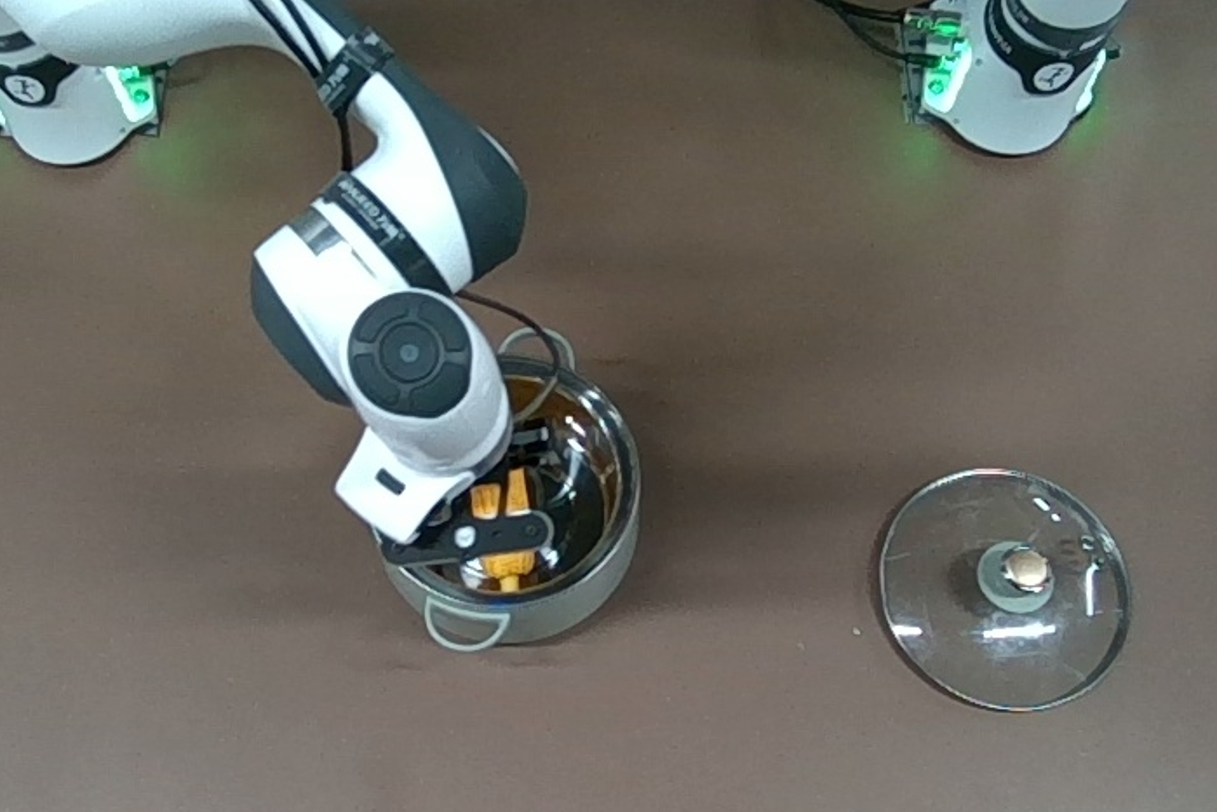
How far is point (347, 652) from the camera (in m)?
1.086
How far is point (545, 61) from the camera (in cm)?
130.3
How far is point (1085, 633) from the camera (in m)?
1.072
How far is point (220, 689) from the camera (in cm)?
107.6
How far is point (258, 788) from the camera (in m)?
1.045
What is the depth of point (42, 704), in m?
1.072
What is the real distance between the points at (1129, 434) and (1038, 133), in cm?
34.8
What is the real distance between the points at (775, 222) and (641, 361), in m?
0.227
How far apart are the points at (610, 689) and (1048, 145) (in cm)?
77.0
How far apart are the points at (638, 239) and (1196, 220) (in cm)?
59.7
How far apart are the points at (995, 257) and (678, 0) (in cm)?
46.9
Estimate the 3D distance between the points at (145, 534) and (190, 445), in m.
0.102
